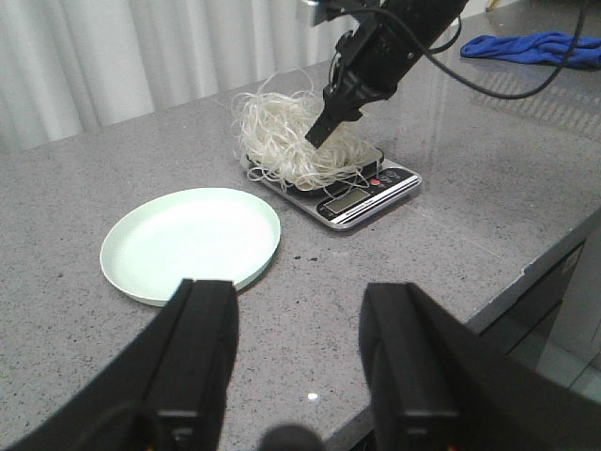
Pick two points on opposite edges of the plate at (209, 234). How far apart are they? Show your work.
Physical span ≈ 18.0 cm
Edges: (101, 263), (279, 225)
Span in pixels = √((279 − 101)² + (263 − 225)²) = 182 px
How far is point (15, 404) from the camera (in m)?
0.35
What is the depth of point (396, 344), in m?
0.09
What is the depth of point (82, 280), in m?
0.46
